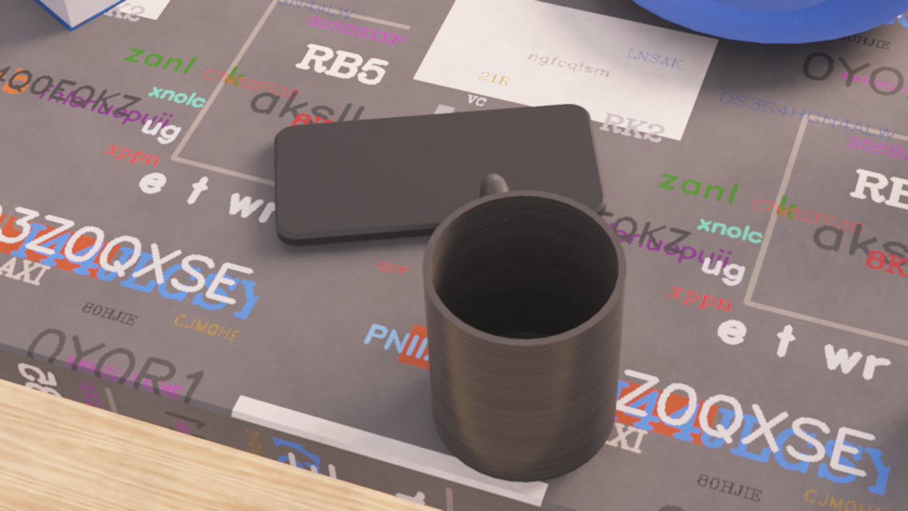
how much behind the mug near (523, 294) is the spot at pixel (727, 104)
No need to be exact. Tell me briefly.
12 centimetres behind.

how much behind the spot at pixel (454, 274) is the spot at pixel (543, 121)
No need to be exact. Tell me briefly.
13 centimetres behind.

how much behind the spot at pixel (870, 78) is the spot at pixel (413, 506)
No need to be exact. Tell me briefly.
83 centimetres behind.

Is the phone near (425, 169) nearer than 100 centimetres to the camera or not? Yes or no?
Yes

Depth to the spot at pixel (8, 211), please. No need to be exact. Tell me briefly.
Approximately 80 centimetres.

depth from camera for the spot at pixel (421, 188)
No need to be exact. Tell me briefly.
Looks like 79 centimetres.

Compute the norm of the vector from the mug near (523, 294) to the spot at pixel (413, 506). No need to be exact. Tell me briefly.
Close to 98 centimetres.

